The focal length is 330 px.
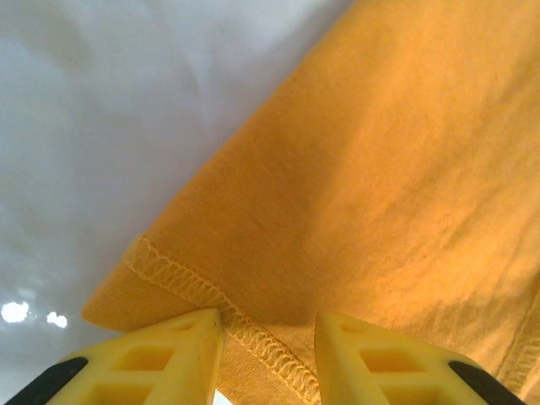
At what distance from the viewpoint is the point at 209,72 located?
0.078m

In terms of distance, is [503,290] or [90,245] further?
[503,290]

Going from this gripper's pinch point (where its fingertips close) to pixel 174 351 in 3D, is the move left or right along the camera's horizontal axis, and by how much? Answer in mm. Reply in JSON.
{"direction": "left", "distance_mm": 20}

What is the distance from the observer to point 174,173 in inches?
3.18

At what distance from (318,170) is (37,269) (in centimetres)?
7.3

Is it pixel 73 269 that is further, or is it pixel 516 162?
pixel 516 162

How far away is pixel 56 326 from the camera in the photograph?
0.080 meters

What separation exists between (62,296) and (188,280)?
30mm

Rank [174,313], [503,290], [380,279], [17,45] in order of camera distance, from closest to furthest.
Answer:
[17,45] < [174,313] < [380,279] < [503,290]

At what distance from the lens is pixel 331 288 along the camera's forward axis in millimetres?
102

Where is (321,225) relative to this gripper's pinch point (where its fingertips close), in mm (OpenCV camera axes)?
(16, -28, 2)

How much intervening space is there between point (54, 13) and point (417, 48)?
0.090 m

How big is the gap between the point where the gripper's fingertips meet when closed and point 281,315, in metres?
0.006

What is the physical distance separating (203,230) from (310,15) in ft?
0.197

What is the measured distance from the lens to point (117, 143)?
0.247 ft

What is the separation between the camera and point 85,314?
0.264 ft

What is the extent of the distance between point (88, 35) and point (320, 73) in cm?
5.4

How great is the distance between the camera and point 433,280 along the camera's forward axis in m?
0.116

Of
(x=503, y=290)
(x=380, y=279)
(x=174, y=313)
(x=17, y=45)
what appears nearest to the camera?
(x=17, y=45)

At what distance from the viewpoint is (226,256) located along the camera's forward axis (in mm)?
88

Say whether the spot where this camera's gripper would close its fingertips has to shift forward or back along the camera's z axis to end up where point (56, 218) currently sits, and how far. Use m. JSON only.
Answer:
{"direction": "back", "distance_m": 0.019}

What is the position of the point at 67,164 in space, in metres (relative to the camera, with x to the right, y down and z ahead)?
(-0.044, -0.009, 0.073)

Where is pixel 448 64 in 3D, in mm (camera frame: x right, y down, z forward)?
(55, -42, 97)

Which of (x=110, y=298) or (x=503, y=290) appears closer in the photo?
(x=110, y=298)

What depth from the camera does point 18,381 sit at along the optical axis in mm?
81

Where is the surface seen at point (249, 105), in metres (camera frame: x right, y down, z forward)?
(-0.004, -0.025, 0.082)

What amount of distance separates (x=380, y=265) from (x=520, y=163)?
0.205 ft
